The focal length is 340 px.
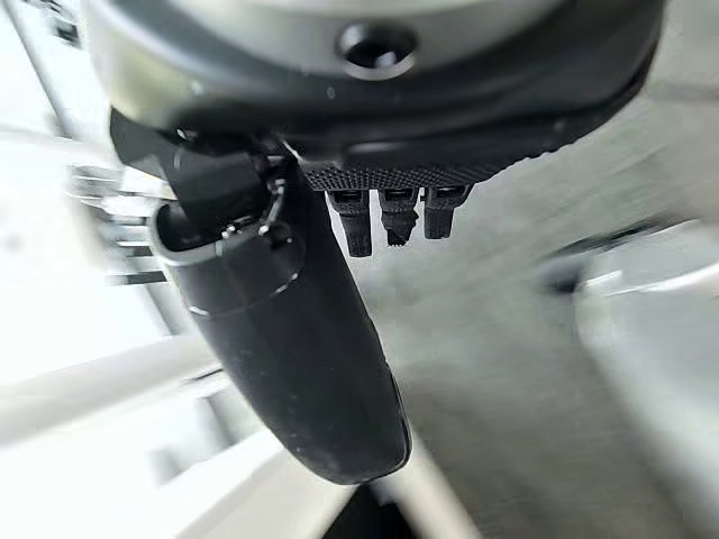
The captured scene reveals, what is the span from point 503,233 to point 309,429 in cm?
57.0

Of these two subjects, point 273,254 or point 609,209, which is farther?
point 609,209

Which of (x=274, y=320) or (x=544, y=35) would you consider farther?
(x=274, y=320)

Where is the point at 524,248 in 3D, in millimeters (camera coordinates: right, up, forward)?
(277, 51, 561)

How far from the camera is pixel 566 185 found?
524 millimetres

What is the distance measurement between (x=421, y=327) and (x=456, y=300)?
88mm

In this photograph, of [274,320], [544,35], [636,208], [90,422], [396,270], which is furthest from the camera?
[396,270]

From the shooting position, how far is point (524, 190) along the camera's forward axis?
55.2 centimetres

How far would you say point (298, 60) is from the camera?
0.04m

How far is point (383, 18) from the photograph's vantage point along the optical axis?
37 millimetres

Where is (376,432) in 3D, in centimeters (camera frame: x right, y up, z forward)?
(0.5, -4.0, 8.9)

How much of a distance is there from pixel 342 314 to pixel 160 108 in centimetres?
4.5

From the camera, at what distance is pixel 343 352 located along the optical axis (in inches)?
2.82

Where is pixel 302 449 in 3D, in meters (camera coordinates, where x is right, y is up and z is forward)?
(-0.013, -0.042, 0.083)

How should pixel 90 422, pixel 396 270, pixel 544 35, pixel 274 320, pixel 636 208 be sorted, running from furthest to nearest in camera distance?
pixel 396 270 > pixel 636 208 > pixel 90 422 > pixel 274 320 > pixel 544 35

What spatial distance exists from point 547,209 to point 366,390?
566 millimetres

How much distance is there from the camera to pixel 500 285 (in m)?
0.58

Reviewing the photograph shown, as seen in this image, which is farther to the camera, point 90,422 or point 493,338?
point 493,338

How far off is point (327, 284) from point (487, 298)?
22.96 inches

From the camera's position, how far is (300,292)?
2.42 inches

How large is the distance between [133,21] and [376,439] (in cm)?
9.4

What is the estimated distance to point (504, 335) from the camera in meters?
0.59

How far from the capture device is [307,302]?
2.46 inches
